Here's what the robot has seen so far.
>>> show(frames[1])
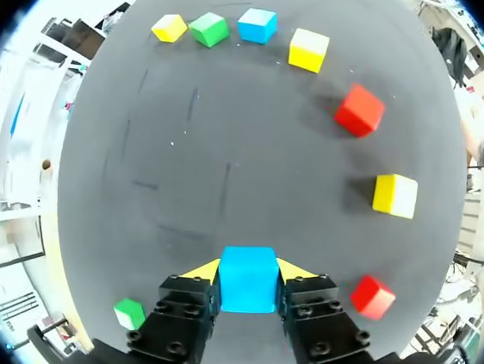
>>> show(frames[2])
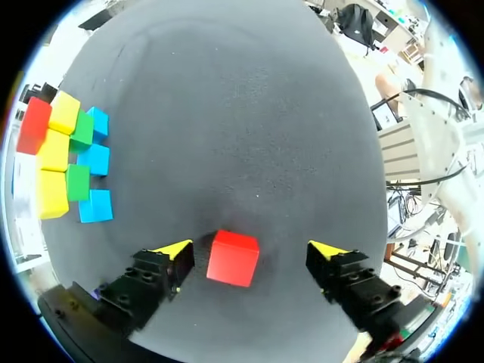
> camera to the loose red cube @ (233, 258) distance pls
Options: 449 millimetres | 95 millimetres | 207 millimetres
95 millimetres
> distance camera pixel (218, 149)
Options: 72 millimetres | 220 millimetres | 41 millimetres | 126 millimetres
126 millimetres
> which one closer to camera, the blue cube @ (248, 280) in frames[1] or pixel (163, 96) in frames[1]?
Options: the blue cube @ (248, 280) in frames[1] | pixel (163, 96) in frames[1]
the blue cube @ (248, 280) in frames[1]
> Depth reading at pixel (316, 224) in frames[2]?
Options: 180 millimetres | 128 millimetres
128 millimetres
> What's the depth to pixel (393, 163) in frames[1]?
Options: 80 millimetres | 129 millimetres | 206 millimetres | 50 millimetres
129 millimetres
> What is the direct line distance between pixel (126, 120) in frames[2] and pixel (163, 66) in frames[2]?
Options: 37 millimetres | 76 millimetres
76 millimetres
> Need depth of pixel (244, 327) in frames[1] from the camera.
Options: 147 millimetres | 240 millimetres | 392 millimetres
147 millimetres
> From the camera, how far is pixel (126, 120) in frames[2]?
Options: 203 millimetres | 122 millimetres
122 millimetres
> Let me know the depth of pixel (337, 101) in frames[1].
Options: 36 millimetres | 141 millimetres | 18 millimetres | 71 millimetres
141 millimetres
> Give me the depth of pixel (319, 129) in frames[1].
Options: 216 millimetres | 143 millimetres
143 millimetres
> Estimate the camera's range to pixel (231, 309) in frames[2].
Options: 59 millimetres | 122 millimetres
122 millimetres
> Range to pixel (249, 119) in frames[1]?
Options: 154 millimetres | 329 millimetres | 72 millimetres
154 millimetres
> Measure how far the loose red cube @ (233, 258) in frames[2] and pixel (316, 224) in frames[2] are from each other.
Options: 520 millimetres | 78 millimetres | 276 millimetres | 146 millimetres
78 millimetres
